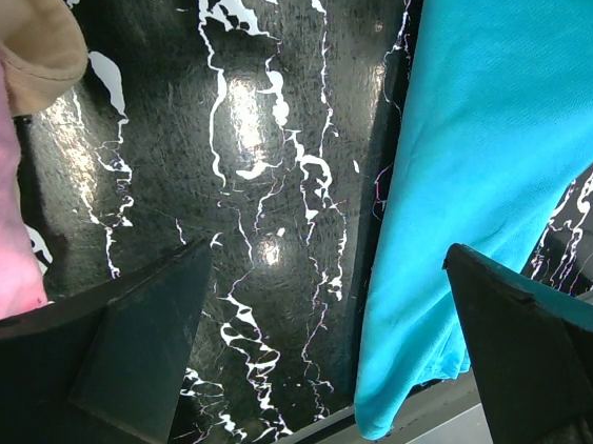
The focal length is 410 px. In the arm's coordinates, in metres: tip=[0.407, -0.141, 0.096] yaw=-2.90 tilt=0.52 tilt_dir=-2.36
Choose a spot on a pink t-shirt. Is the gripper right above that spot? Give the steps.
Pink t-shirt: pixel (21, 294)
Going straight down, the gripper lands at: (260, 149)
Gap right in the picture ≈ -0.112 m
Gap up in the picture ≈ -0.026 m
Picture right, in the arm's axes = (cos(yaw), sin(yaw)) = (cos(-2.90), sin(-2.90)) = (-0.971, -0.239)
Picture up, in the arm's axes = (-sin(yaw), cos(yaw)) = (0.239, -0.971)
Move = gap right × picture right + gap up × picture up = -0.112 × (-0.971, -0.239) + (-0.026) × (0.239, -0.971) = (0.103, 0.052) m
Goal = tip + move = (0.407, -0.141) + (0.103, 0.052) = (0.510, -0.089) m
Length of the move = √(0.103² + 0.052²) = 0.115 m
Lined up (within 0.02 m)? 0.115 ≥ 0.02, so no
